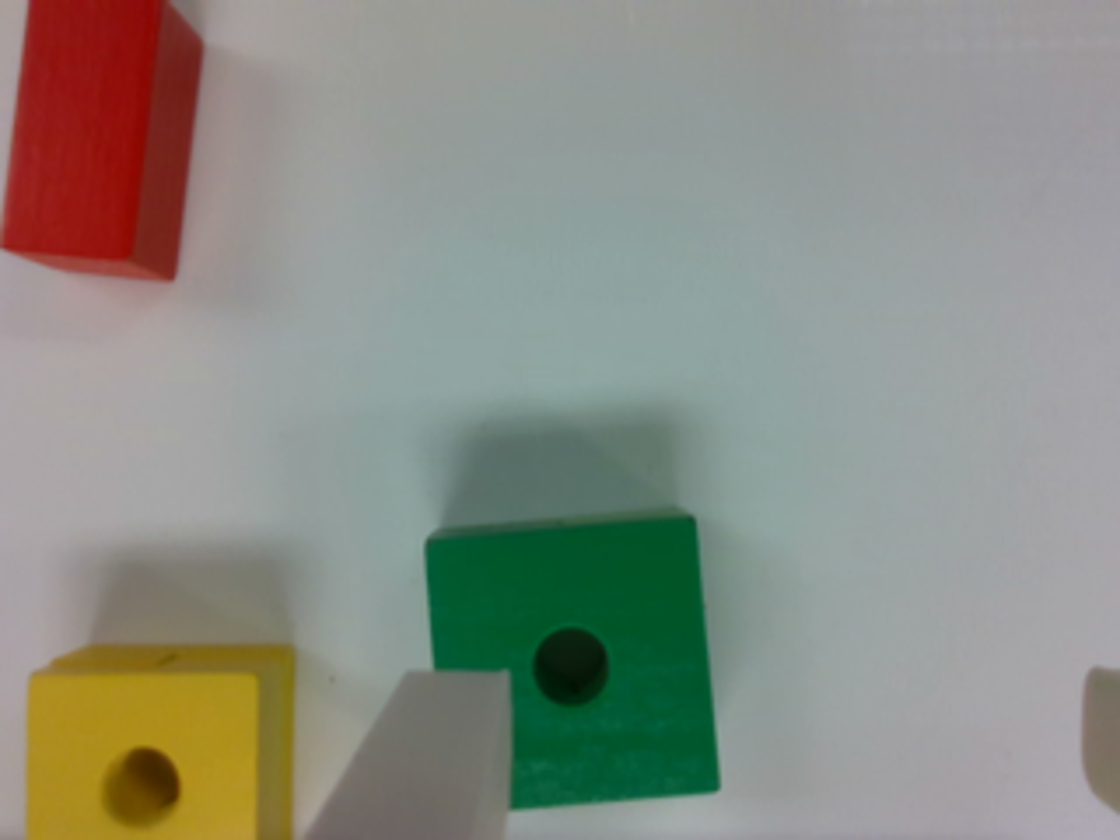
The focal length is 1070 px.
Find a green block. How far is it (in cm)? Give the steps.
Position in the image: (586, 607)
Opposite edges: (560, 521), (583, 800)
Size in pixels = √((583 - 560)² + (800 - 521)²) = 280 px
True size ≈ 5.7 cm
Distance from the camera = focal length · true size / size in pixels = 1070 · 5.7 / 280 = 21.8 cm
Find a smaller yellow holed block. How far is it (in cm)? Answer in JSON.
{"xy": [162, 743], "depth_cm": 22.0}
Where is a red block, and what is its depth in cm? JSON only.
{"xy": [103, 134], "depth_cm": 22.5}
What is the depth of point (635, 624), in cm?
22.0
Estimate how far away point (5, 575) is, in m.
0.249
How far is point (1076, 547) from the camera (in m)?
0.249
